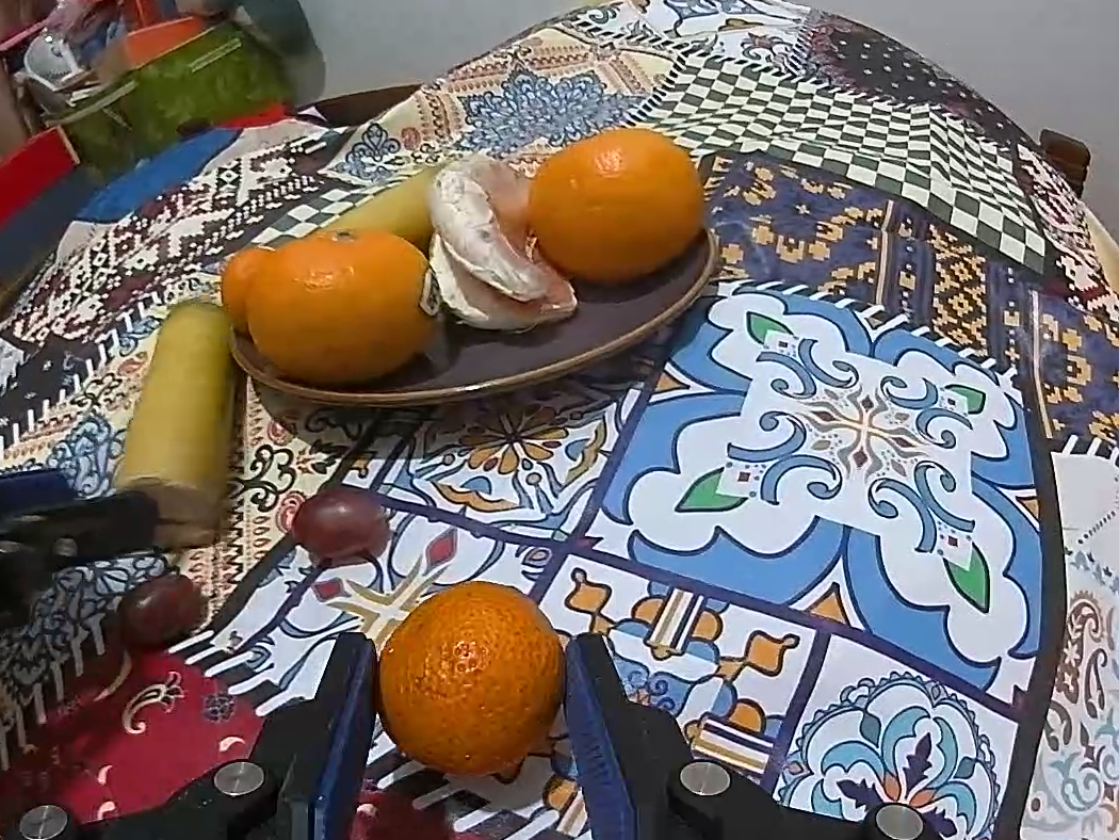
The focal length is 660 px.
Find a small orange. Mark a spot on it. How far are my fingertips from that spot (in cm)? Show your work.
Where the fingertips would meet: at (469, 677), depth ≈ 12.9 cm
Small orange: at (470, 677), depth ≈ 10.8 cm
Ahead = object depth - fingertip depth = 10.8 - 12.9 = -2.1 cm
Right of the fingertips ≈ 0.0 cm
Down from the fingertips ≈ -0.6 cm
Distance = √(ahead² + right² + down²) = √((-2.1)² + 0.0² + (-0.6)²) = 2.2 cm
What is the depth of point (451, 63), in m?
1.343
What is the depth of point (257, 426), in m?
0.235
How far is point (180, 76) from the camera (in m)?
1.209
